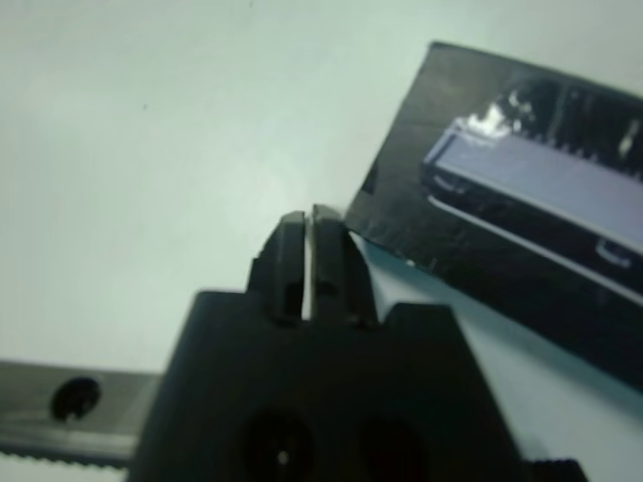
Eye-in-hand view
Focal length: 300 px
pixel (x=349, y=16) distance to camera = 11.5 cm
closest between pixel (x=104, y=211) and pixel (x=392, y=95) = pixel (x=392, y=95)
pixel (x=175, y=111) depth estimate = 15.5 cm
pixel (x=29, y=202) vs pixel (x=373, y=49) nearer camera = pixel (x=373, y=49)
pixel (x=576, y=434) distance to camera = 9.3 cm
